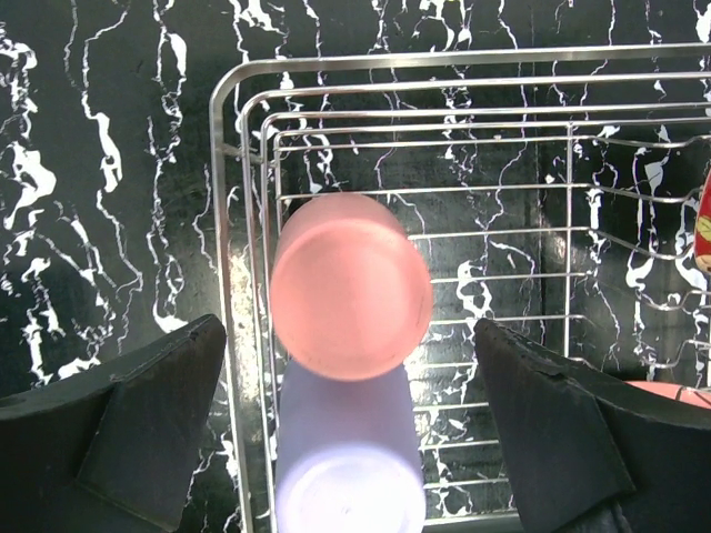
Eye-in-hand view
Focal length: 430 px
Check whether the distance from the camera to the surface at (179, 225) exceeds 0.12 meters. Yes
